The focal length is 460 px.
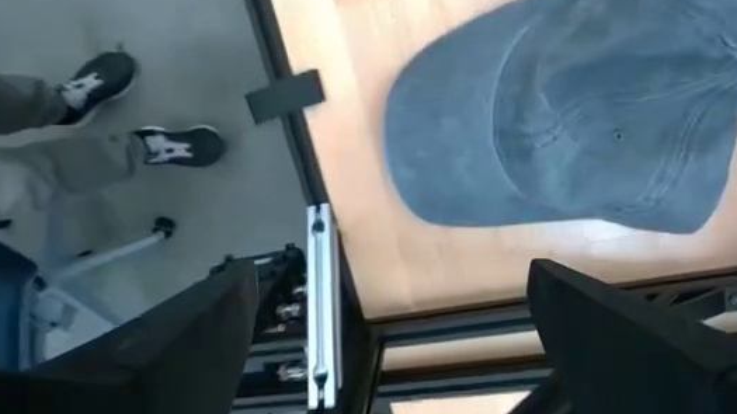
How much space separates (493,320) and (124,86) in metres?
1.282

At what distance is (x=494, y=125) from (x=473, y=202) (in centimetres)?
5.6

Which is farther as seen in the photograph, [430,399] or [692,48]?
[430,399]

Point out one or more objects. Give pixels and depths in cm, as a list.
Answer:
- blue-grey hat [581, 87]: 28.6 cm

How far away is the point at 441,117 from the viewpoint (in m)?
0.302

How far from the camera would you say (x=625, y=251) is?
13.25 inches

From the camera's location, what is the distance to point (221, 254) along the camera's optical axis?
140.8 centimetres

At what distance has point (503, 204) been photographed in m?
0.317

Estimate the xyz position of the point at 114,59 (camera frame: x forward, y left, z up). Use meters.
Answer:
(1.224, 0.716, 0.415)

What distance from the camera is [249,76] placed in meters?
1.201

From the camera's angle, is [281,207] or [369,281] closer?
[369,281]

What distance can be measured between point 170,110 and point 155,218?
35.7 centimetres

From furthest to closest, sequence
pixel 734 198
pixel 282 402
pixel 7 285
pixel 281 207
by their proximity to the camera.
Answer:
1. pixel 281 207
2. pixel 7 285
3. pixel 282 402
4. pixel 734 198

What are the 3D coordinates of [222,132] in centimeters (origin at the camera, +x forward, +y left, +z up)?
(126.7, 41.7, 21.2)

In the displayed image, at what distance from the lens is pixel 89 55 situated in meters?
1.254

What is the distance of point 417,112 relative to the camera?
307 mm

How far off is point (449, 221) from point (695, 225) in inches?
6.35

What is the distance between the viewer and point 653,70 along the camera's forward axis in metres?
0.280
